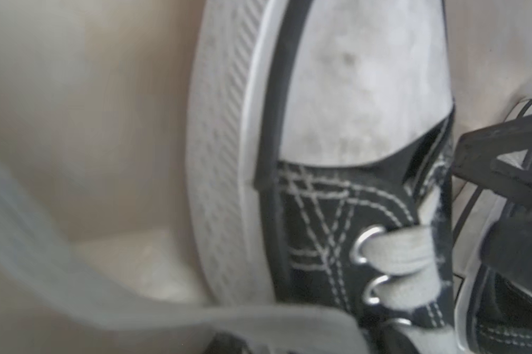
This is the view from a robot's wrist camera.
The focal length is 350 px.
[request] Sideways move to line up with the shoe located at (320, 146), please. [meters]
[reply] 0.004 right
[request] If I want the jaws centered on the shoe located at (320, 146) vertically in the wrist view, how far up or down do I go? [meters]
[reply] 0.056 up
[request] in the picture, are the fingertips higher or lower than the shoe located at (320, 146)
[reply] lower
